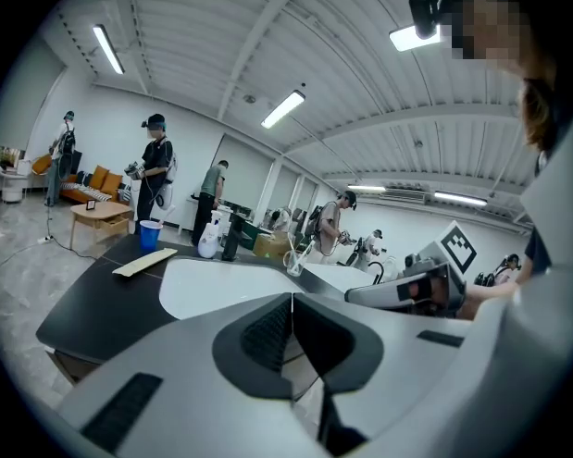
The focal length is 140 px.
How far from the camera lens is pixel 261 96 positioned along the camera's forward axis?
180.5 centimetres

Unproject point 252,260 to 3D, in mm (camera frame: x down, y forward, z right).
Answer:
(145, 627, -157)

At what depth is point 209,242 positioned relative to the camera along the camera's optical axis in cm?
45.4

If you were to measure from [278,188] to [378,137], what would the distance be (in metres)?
3.017

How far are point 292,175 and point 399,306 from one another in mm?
4744

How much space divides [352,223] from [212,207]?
462.5 cm

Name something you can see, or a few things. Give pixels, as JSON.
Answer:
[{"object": "cup", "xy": [149, 233]}, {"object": "strip", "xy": [143, 263]}]

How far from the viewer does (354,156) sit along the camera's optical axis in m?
2.971

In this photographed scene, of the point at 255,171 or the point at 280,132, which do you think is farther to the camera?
the point at 255,171

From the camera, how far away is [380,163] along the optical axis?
274.9 centimetres

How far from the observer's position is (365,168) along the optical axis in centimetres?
331.7

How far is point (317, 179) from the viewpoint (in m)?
4.790

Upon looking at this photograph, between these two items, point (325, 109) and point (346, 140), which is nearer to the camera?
point (325, 109)

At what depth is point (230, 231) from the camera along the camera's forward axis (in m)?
0.539

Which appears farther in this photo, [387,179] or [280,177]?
[280,177]

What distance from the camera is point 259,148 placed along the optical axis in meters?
3.541

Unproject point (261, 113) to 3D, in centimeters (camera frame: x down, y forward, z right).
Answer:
(-241.8, 239.3, -52.8)

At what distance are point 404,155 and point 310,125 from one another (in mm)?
1994
